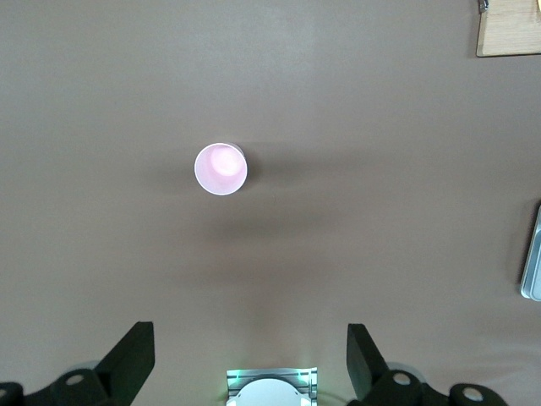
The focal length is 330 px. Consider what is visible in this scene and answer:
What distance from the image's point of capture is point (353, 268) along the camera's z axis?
61.9cm

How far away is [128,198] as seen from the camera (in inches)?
22.41

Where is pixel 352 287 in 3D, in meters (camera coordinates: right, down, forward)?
(0.154, 0.155, 0.632)

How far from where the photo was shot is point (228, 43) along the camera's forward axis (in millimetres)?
493

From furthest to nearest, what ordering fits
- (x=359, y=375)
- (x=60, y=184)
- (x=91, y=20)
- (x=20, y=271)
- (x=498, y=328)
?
1. (x=498, y=328)
2. (x=20, y=271)
3. (x=60, y=184)
4. (x=91, y=20)
5. (x=359, y=375)

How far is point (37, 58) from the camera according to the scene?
49.5 cm

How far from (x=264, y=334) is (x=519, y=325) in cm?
52.5

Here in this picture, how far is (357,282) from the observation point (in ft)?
2.064

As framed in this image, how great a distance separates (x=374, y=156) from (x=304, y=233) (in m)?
0.180

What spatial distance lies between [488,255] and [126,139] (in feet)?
2.243

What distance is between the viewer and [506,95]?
522 millimetres

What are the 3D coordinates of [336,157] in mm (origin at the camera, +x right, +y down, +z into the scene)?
(106, -82, 552)

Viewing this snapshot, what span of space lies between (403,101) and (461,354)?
547 millimetres

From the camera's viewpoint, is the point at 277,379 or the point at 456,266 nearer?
the point at 456,266

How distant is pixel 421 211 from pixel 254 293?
1.128 ft

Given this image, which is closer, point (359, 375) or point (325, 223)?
point (359, 375)

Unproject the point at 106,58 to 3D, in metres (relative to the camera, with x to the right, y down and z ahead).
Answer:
(-0.254, -0.226, 0.497)

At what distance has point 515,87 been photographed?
0.518 m

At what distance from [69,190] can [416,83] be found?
604 mm

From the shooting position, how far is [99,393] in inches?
3.72

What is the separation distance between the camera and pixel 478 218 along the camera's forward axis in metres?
0.591

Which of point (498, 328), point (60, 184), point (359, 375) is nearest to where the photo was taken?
point (359, 375)

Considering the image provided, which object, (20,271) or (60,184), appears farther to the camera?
(20,271)
